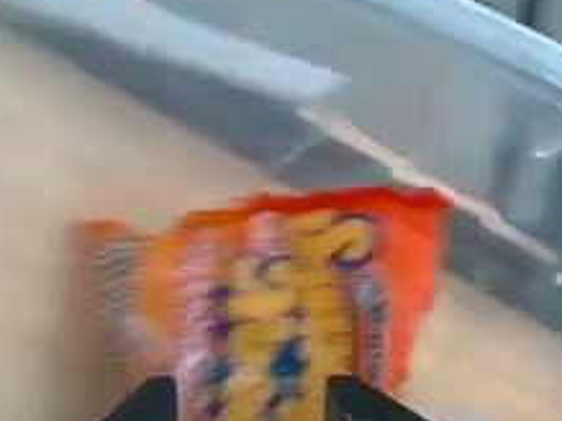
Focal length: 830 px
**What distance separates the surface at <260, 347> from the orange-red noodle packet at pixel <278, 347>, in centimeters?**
0.5 cm

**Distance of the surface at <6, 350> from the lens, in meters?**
0.267 m

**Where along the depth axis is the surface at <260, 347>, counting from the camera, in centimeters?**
23.8 cm

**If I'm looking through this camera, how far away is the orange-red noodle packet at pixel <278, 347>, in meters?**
0.238 m

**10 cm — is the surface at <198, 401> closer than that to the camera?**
Nope

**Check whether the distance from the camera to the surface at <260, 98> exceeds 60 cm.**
Nope

